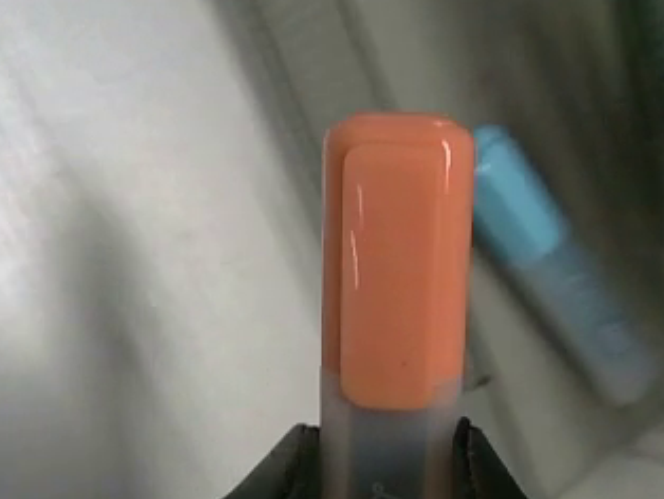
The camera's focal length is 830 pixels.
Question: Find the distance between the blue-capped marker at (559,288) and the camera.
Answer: 280 mm from the camera.

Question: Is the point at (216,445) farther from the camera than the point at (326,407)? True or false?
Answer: true

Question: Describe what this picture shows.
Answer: A marker with an orange cap stands out between dark gripper tips, with a blurry blue-capped marker lying behind it on a pale surface.

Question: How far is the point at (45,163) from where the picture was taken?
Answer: 225 mm, roughly.

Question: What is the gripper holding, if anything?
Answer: A marker with an orange cap

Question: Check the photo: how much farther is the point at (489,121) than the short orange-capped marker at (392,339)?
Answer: That's about 169 mm.

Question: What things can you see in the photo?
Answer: Orange-capped marker, blue-capped marker, black gripper tips, pale surface

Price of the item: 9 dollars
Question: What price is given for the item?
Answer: 9 dollars

